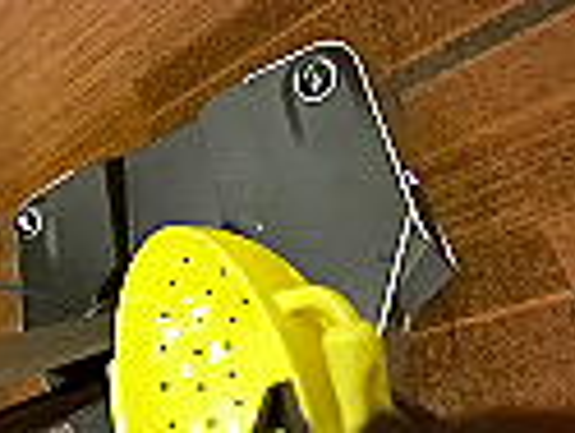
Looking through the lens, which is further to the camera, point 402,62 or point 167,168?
point 402,62

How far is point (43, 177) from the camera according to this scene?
1.05 m

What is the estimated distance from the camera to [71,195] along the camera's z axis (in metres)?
0.65

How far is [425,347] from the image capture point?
0.71 m

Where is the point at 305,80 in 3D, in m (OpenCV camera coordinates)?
(0.022, -0.164, 0.502)

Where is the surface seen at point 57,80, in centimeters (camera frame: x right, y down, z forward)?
(-59.6, -35.3, 104.6)

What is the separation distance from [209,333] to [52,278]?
56.0 cm

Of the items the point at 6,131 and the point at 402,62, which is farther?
the point at 6,131

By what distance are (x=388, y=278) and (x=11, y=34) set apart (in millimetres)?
1235

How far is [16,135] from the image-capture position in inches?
43.07

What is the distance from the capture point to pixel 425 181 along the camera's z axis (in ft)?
2.36

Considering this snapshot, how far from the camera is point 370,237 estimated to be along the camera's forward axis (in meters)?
0.45

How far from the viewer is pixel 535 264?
66.7cm

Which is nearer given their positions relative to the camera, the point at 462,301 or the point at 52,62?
the point at 462,301

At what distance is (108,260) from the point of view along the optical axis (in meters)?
0.60

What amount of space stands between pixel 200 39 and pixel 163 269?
815 millimetres

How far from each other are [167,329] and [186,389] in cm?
2.9

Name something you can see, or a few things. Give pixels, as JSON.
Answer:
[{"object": "yellow-green bowl", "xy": [218, 338]}]
